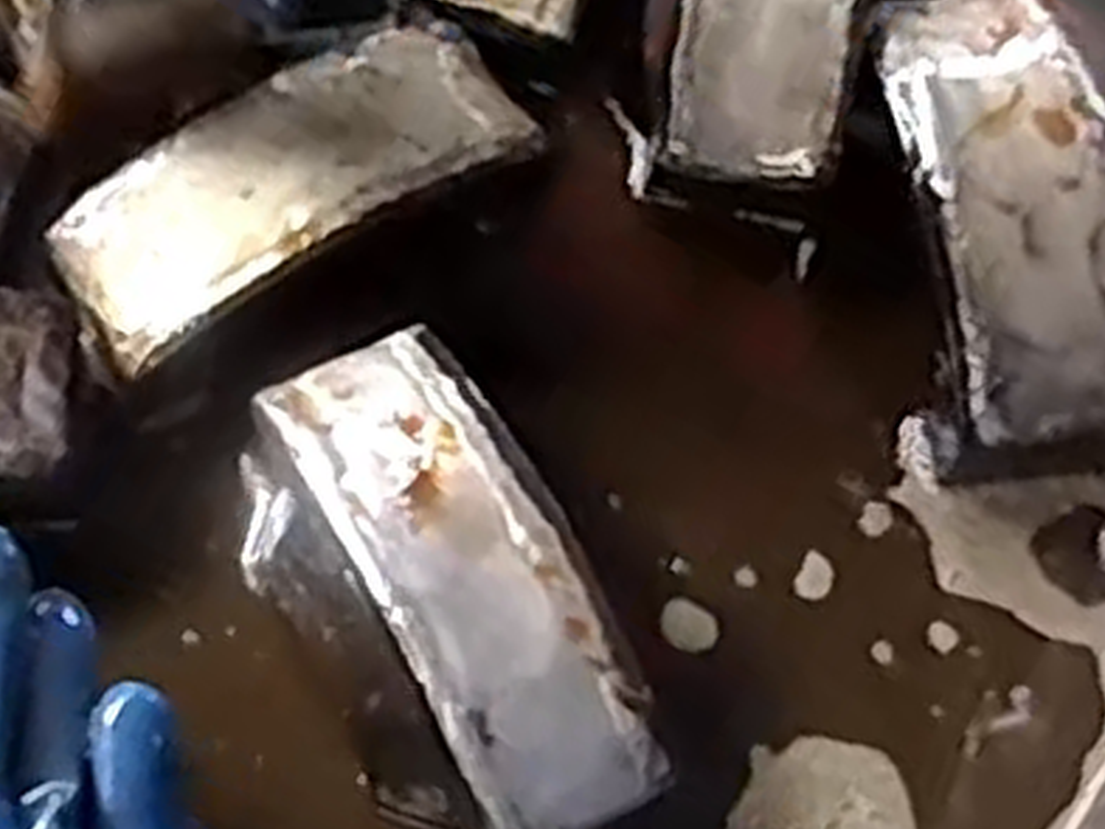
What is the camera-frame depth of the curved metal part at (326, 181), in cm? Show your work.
Edges: (71, 299), (485, 66)
Real span across the line of sight ≈ 15.4 cm
Span in pixels = √((485 - 71)² + (299 - 66)²) = 475 px
Focal length ≈ 1660 px
Distance from the camera = focal length · real span / span in pixels = 1660 · 15.4 / 475 = 53.8 cm
